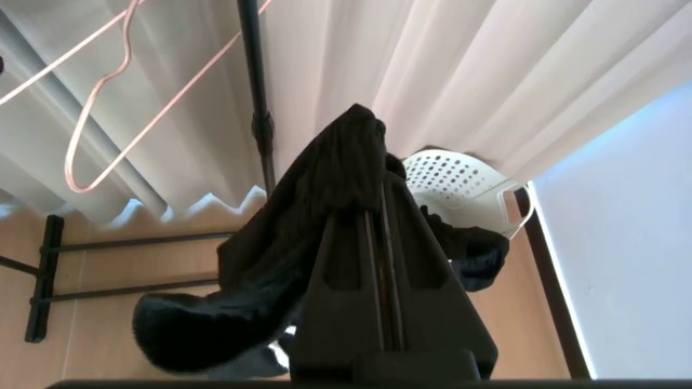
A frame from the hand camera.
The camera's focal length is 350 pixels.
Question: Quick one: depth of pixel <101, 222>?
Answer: 118.0 cm

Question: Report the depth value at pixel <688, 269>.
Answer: 87.7 cm

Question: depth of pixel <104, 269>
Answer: 113.7 cm

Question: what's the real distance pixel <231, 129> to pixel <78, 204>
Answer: 58.2 cm

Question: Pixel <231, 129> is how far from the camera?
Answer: 91.0 cm

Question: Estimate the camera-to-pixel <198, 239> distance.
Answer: 122.6 cm

